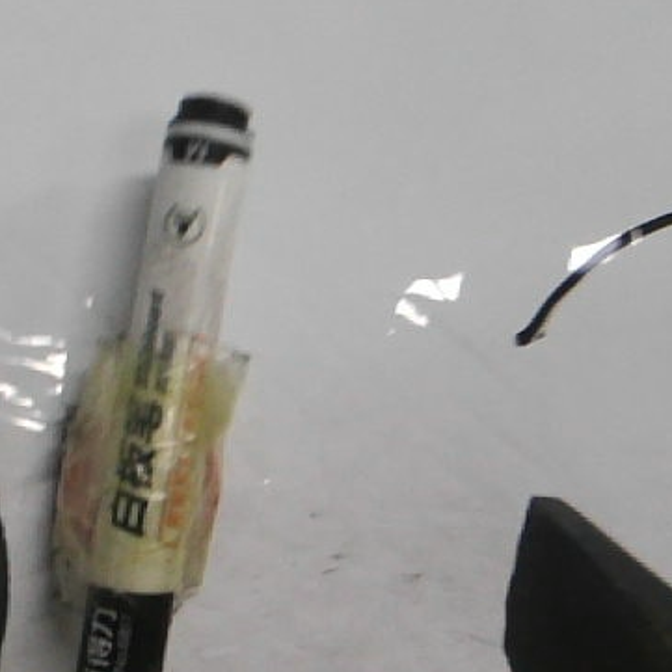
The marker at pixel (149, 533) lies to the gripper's left.
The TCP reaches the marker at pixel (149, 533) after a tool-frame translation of 1.9 cm left, 2.0 cm down and 3.4 cm forward.
